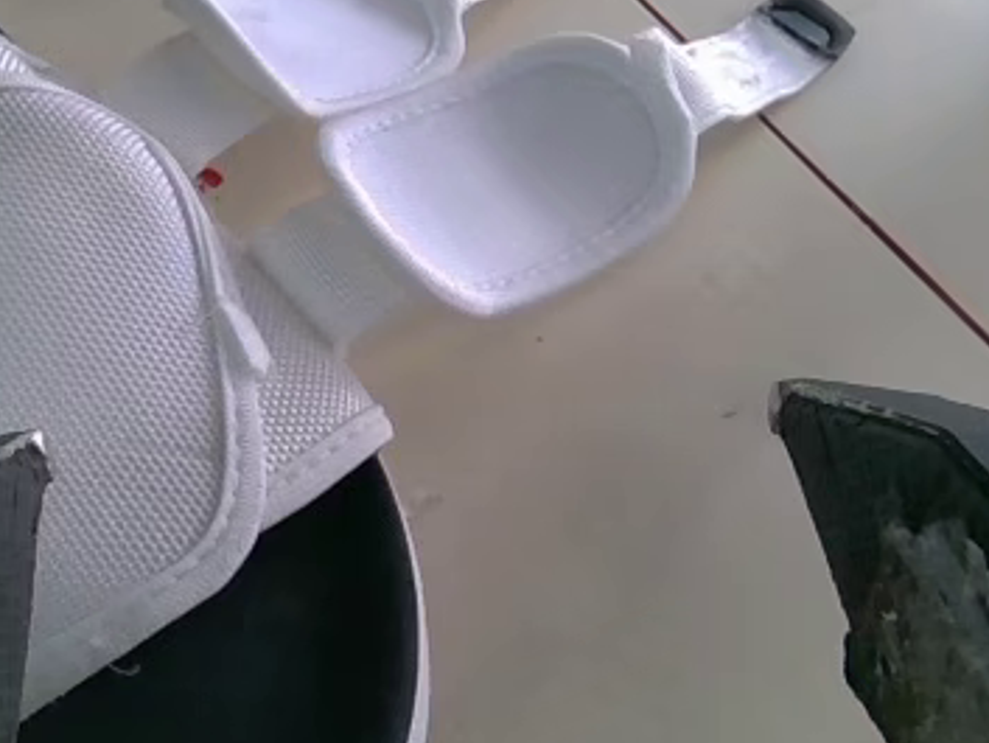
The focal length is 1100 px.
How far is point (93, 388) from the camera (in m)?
0.16
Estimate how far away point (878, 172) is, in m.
0.27
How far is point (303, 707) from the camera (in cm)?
17.1
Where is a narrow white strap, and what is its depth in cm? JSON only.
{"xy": [323, 259], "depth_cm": 19.0}
